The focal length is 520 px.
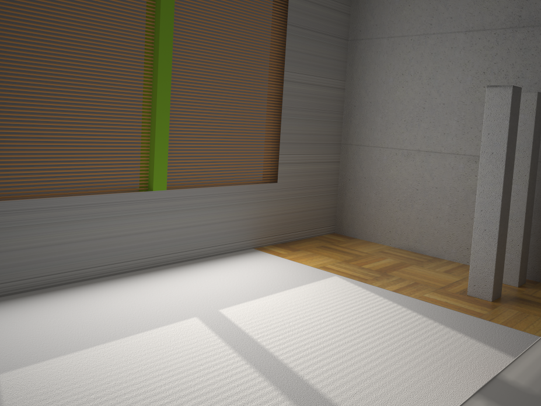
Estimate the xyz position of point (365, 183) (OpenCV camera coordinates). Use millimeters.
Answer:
(1094, -231, 5962)

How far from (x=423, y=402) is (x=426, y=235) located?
3110 millimetres

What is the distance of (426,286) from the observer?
441cm

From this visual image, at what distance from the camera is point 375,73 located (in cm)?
574

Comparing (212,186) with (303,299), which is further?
(212,186)

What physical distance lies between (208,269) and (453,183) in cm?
261

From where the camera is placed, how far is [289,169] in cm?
555

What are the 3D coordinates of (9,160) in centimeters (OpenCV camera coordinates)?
(-180, -29, 355)

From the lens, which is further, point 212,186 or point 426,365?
point 212,186

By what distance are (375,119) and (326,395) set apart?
3.83 m

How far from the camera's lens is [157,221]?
4.42m

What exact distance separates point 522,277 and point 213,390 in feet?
10.6

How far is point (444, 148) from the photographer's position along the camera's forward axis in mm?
5259

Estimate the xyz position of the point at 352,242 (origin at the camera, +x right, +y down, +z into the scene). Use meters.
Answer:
(0.93, 0.44, 5.90)

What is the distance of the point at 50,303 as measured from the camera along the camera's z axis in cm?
354

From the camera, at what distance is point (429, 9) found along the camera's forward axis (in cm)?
523

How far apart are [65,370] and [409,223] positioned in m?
3.93

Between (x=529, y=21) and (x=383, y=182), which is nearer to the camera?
(x=529, y=21)

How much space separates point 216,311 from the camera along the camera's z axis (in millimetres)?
3586

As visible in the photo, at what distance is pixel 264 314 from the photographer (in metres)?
3.57

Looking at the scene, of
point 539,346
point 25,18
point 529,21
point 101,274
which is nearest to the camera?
point 539,346

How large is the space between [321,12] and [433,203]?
239 cm

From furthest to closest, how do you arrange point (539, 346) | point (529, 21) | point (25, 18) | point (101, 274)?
point (529, 21) > point (101, 274) > point (25, 18) > point (539, 346)
